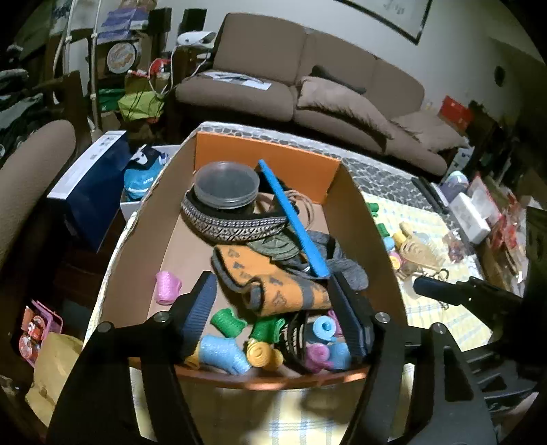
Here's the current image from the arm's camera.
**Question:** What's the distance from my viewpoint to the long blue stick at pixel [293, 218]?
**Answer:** 254 millimeters

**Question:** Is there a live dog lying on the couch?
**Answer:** No, there is no dog on the couch.

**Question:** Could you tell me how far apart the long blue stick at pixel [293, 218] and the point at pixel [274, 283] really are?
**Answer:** 103 millimeters

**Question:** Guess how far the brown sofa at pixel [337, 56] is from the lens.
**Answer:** 1156 millimeters

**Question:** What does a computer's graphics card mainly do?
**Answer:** It produces the images that are shown on the screen.

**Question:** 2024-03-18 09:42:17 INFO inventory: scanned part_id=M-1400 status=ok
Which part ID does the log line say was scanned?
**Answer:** Part ID M-1400

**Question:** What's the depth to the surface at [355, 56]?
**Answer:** 1157 millimeters

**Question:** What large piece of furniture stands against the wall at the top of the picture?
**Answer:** It is a brown couch with cushions.

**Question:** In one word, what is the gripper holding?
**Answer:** Nothing

